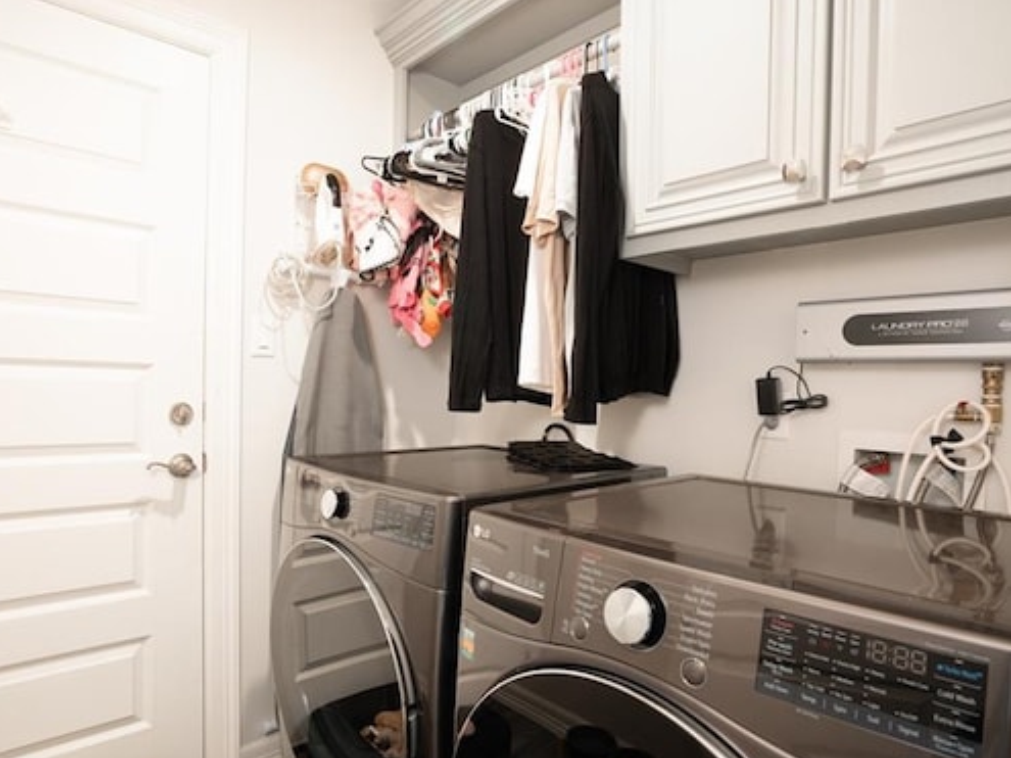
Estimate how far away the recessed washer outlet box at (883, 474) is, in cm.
116.2
